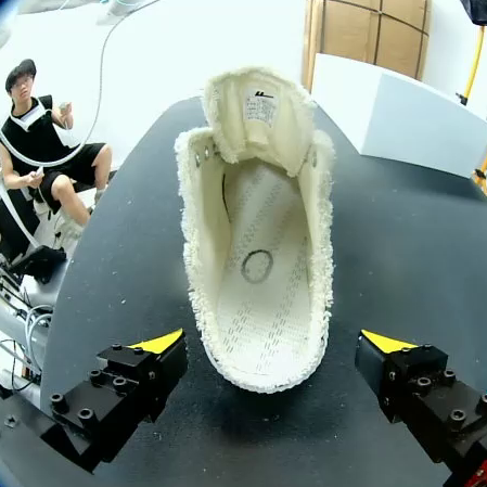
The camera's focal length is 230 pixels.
<question>the shoe at <253, 117>, width</question>
<answer>0.08 metres</answer>
<question>Let me check the distance from the insole at <265, 291> to the shoe at <253, 117>.</question>
<answer>0.13 metres</answer>
<question>From this vantage point, how far off is the shoe at <253, 117>?</question>
<answer>0.15 metres</answer>
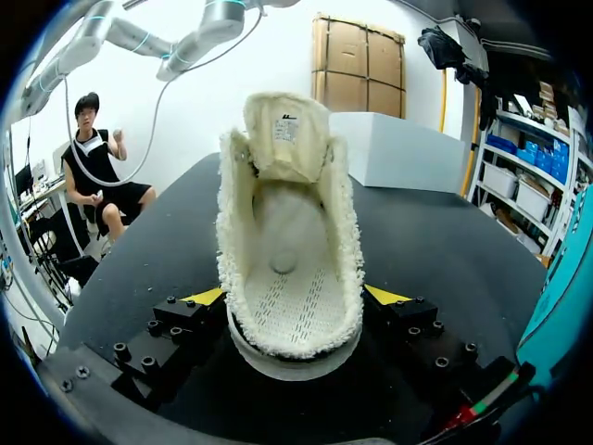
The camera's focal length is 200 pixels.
<question>From this vantage point, how far off is the insole at <295, 303>?</question>
<answer>0.10 metres</answer>
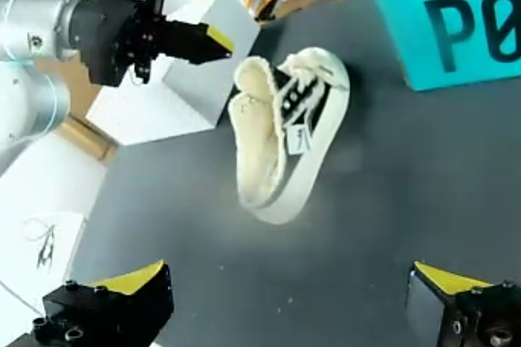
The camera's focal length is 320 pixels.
<question>From this vantage point, how far off is the shoe at <288, 107>?</question>
<answer>0.37 metres</answer>
